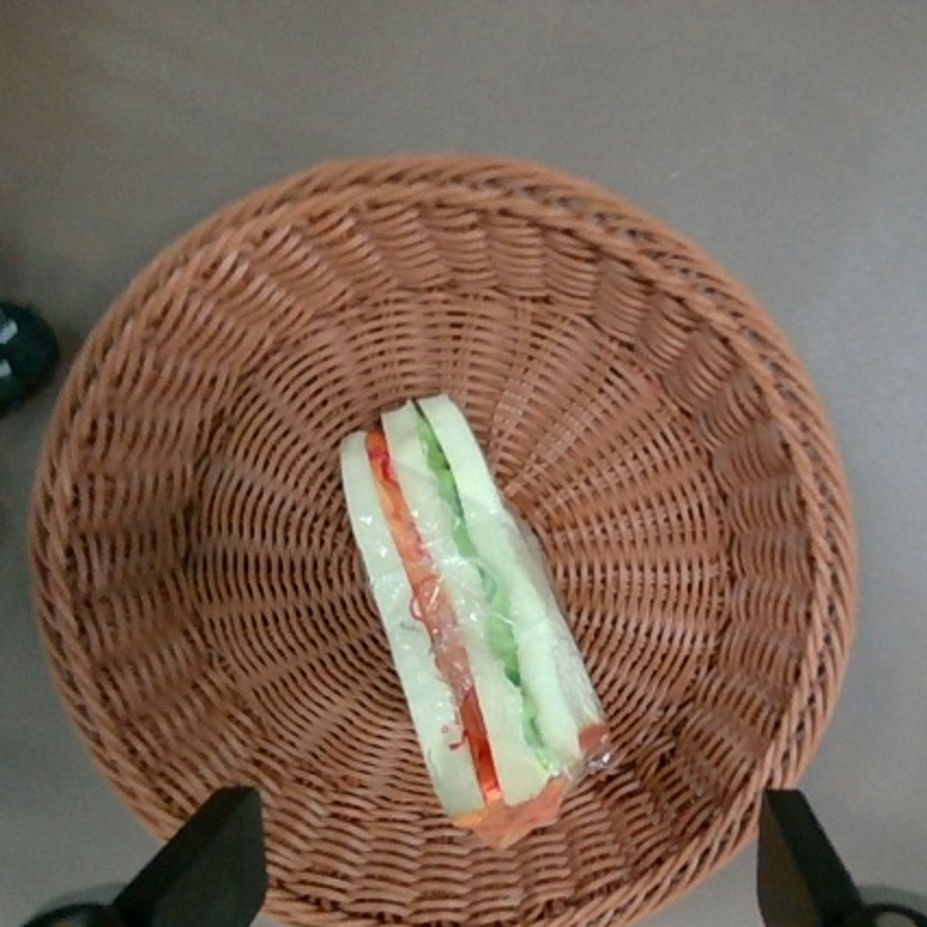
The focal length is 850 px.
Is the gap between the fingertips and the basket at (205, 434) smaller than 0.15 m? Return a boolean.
false
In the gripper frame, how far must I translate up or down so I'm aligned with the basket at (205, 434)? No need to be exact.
It's 6 cm up.
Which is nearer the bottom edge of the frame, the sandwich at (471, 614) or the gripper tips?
The gripper tips are closer to the bottom edge than the sandwich at (471, 614).
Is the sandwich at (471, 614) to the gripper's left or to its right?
Left, I think.
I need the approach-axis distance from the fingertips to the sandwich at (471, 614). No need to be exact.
I'd say 9 cm.
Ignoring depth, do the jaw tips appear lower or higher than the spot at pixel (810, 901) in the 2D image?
The jaw tips are higher in the 2D image.
